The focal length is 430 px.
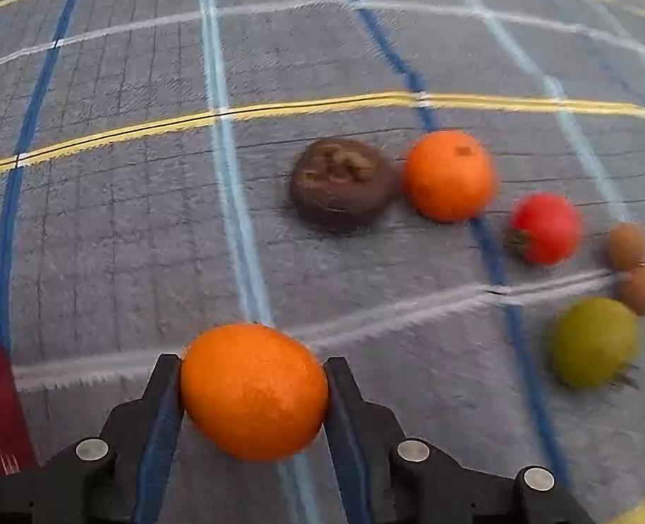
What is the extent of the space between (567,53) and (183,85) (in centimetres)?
28.3

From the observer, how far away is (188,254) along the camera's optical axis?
6.30 inches

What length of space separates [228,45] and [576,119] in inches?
8.60

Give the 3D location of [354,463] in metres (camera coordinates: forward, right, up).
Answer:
(0.081, 0.008, -0.040)

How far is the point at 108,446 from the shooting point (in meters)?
0.072

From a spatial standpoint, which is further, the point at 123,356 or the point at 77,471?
the point at 123,356

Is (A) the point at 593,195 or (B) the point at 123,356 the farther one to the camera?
(A) the point at 593,195

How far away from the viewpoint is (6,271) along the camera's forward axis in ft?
0.479

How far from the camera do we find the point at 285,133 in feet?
0.631

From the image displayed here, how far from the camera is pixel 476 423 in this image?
14.0 cm

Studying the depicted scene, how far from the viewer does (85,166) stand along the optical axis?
0.174m

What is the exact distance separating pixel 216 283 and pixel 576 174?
7.75 inches

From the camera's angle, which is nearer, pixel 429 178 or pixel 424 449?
pixel 424 449

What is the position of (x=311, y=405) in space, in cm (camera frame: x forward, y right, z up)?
(10.1, -0.2, -3.4)

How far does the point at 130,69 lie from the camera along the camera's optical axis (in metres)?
0.207

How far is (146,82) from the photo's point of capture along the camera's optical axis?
0.203m

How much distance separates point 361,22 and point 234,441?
0.249 metres
